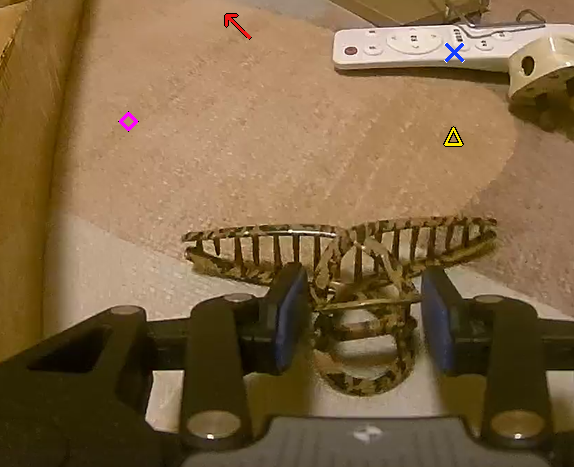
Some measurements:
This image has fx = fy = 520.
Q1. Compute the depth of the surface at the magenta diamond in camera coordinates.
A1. 241 mm

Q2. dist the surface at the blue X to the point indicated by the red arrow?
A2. 149 mm

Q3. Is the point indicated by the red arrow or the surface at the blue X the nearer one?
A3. the surface at the blue X

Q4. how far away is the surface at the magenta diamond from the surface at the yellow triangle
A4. 156 mm

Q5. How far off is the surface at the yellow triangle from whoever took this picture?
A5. 227 mm

